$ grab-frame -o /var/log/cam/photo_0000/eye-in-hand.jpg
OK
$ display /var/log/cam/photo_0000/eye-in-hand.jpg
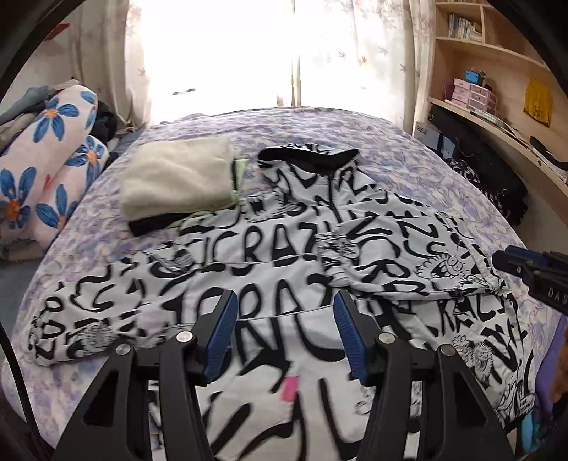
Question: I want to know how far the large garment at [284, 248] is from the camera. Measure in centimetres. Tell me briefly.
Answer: 37.1 cm or so.

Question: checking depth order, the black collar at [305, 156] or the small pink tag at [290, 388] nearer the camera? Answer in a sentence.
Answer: The small pink tag is nearer the lens.

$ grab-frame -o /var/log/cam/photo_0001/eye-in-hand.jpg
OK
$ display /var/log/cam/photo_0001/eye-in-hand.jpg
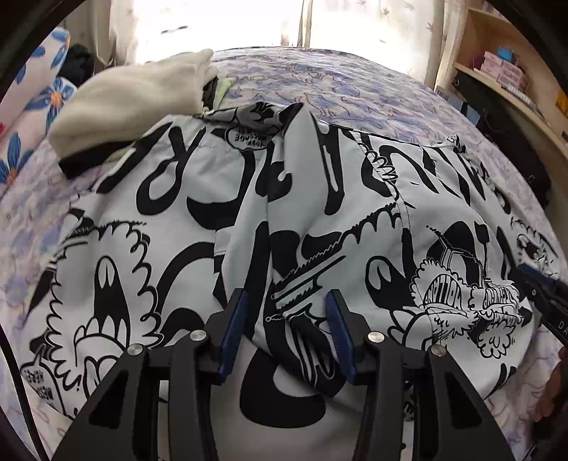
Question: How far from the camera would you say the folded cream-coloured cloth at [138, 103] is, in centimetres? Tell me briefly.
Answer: Looks like 19.6 cm.

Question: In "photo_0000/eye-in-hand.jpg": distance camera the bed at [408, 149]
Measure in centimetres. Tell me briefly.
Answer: 69.5 cm or so.

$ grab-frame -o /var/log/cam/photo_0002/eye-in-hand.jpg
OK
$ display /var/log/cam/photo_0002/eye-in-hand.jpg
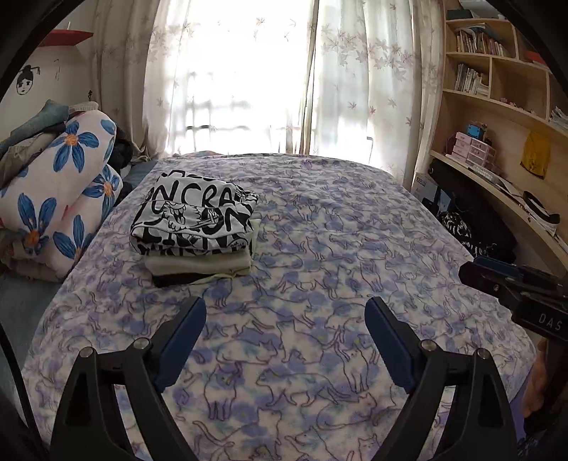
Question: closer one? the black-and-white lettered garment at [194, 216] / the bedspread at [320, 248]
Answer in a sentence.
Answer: The nearer one is the black-and-white lettered garment.

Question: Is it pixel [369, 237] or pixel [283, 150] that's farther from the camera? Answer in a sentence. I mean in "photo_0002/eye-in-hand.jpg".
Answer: Pixel [283, 150] is deeper.

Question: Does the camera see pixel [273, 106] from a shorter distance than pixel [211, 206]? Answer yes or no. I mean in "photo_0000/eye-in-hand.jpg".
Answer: no

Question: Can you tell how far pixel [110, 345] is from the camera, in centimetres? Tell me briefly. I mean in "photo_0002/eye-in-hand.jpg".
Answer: Somewhere near 32.3 cm.

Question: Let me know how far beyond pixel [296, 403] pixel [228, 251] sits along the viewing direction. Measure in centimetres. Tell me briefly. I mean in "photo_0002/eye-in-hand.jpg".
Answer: Around 17.9 cm deeper.

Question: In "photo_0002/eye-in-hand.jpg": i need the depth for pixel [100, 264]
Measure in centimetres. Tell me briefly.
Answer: Approximately 50.5 cm.

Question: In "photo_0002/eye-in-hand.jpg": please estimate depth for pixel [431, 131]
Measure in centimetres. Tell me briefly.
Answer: 100.8 cm, roughly.

